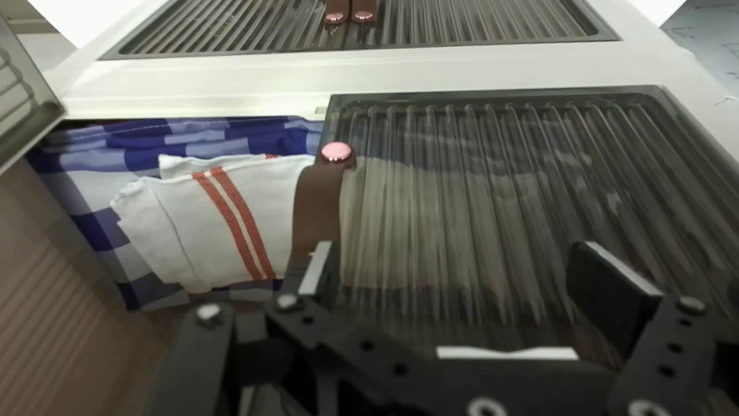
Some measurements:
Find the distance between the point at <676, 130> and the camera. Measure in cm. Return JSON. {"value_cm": 22.4}
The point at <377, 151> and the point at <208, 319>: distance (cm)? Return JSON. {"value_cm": 15.7}
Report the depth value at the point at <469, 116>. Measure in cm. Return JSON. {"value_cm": 25.8}
